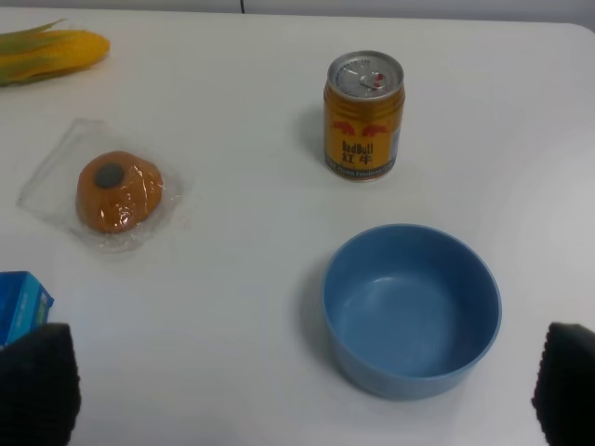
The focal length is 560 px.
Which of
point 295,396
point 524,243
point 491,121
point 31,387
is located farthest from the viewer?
point 491,121

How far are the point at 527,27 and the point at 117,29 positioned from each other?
454 mm

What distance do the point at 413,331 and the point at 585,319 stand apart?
12.2 centimetres

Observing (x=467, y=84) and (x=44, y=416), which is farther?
(x=467, y=84)

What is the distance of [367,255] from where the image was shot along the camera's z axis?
403mm

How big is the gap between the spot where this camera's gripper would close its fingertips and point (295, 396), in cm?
26.7

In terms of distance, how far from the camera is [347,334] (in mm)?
396

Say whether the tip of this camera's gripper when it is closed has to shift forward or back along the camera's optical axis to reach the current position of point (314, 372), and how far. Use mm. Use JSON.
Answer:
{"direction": "forward", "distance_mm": 264}

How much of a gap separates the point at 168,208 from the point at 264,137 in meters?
0.117

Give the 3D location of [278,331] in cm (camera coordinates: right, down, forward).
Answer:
(-1.2, 7.5, 40.3)

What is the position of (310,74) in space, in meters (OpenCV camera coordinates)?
(0.015, -0.157, 0.580)

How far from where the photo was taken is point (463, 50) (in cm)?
59.6

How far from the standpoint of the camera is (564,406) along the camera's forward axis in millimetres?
111

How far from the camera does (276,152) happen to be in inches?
20.20

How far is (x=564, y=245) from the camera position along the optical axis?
43.9cm

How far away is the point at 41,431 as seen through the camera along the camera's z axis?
103 mm

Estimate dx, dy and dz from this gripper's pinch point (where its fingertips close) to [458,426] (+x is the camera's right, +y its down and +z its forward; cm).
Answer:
(9.9, 9.6, 23.8)

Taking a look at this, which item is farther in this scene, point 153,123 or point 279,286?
point 153,123

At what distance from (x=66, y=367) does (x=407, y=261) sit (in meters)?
0.327

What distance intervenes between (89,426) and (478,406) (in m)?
0.252

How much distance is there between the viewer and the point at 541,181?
1.579 ft

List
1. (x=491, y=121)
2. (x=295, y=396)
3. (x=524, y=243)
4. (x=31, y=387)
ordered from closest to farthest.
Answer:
(x=31, y=387), (x=295, y=396), (x=524, y=243), (x=491, y=121)

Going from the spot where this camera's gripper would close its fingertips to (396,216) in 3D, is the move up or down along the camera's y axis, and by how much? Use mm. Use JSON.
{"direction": "up", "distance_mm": 39}

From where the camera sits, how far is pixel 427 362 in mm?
381

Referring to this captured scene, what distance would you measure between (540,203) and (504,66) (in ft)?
0.598

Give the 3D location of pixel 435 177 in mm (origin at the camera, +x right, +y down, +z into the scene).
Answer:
(122, -42, 488)

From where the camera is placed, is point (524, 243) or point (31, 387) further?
point (524, 243)
